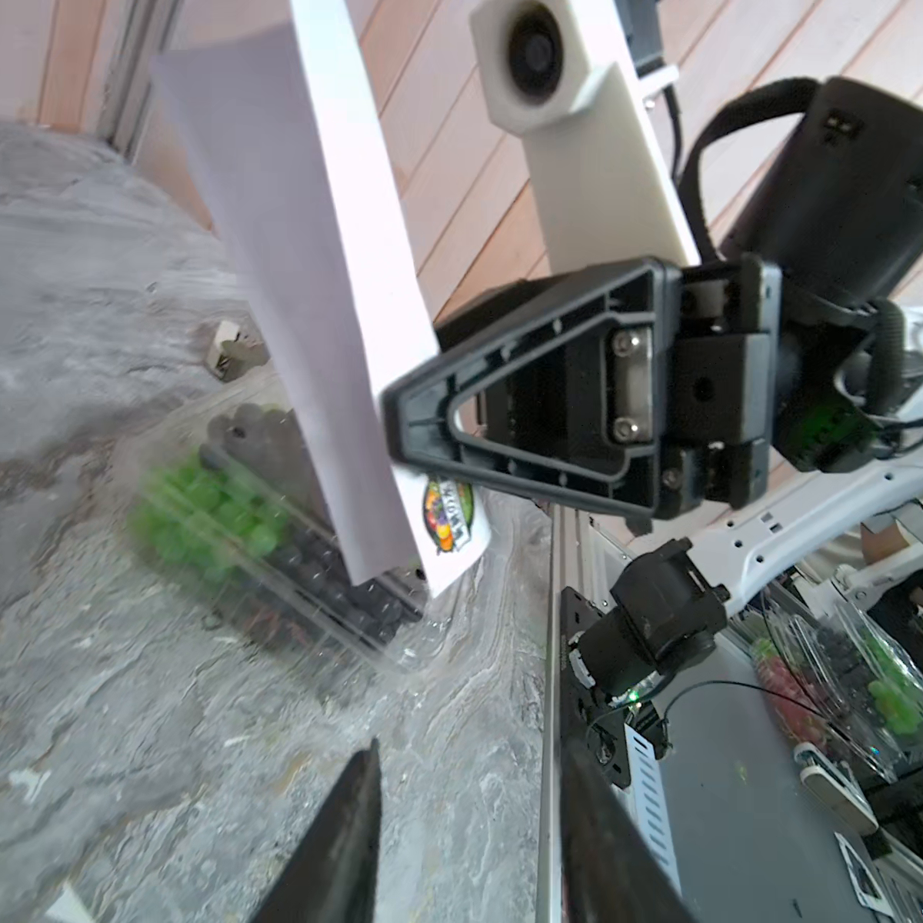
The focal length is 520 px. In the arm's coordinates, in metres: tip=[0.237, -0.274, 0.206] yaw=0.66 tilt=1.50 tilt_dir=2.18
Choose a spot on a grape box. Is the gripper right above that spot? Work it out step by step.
Grape box: at (257, 521)
Where the gripper would land: below the picture
Offset right in the picture ≈ -0.050 m
Offset up in the picture ≈ 0.184 m
Picture right, in the arm's axes = (cos(yaw), sin(yaw)) = (cos(0.66), sin(0.66)) = (0.790, 0.613)
Picture up, in the arm's axes = (-sin(yaw), cos(yaw)) = (-0.613, 0.790)
Move = offset right × picture right + offset up × picture up = -0.050 × (0.790, 0.613) + 0.184 × (-0.613, 0.790) = (-0.152, 0.115) m
New position = tip + move = (0.237, -0.274) + (-0.152, 0.115) = (0.085, -0.159) m
Length of the move = √((-0.152)² + 0.115²) = 0.191 m
Lined up (within 0.02 m)? 0.191 ≥ 0.02, so no
